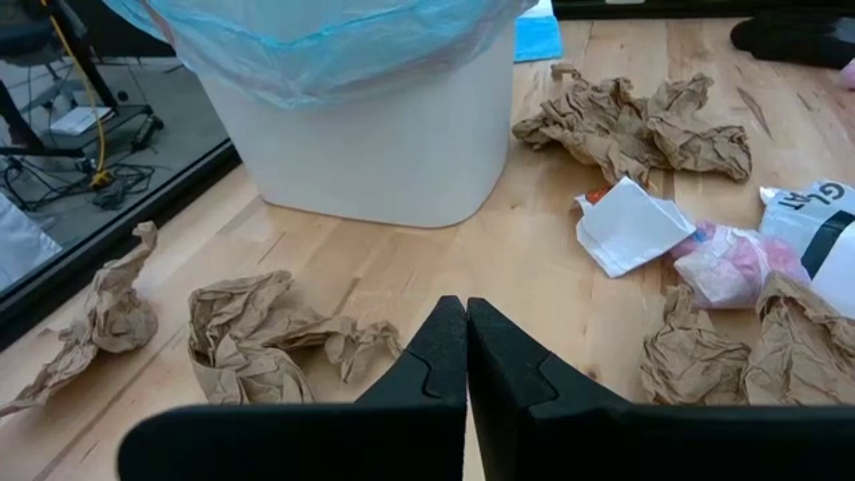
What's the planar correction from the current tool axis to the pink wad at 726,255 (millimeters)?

It's 139 millimeters to the right and 24 millimeters down.

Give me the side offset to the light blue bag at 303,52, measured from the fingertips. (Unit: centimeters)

7.1 centimeters to the left, approximately.

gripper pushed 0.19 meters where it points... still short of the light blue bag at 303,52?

Nope

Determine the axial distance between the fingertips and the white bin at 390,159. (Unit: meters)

Around 0.171 meters forward.

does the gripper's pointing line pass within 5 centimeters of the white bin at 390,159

Yep

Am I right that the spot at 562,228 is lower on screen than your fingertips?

Nope.

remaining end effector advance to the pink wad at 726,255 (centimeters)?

Roughly 10.6 centimeters.

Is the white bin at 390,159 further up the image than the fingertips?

Yep.

